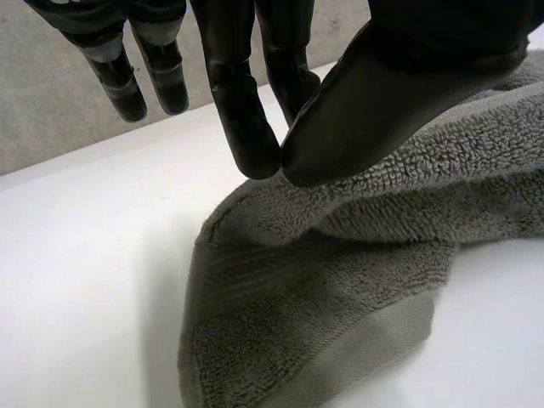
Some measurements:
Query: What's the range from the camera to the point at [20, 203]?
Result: 0.404 m or so.
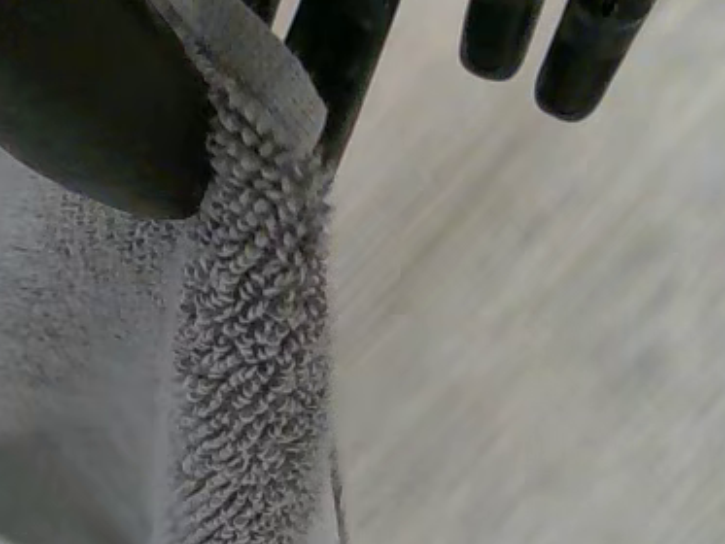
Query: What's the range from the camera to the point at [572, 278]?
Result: 0.593 m or so.
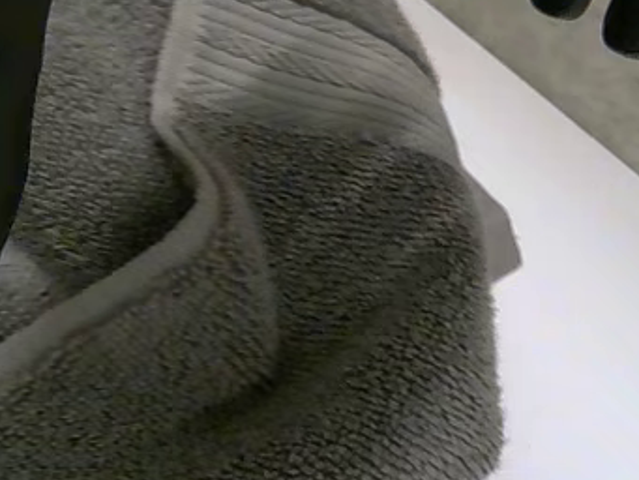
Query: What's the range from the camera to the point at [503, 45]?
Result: 0.674 m or so.
